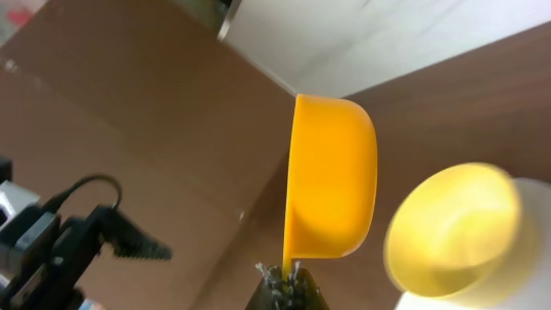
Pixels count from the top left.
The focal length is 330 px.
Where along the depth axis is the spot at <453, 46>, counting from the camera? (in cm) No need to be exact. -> 54 cm
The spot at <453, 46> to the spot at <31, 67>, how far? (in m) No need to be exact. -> 0.99 m
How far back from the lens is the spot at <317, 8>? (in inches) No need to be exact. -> 26 in
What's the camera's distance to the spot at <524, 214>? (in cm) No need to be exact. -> 22 cm
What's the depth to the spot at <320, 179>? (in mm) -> 93 mm
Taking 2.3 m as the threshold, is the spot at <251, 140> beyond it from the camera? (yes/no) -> no
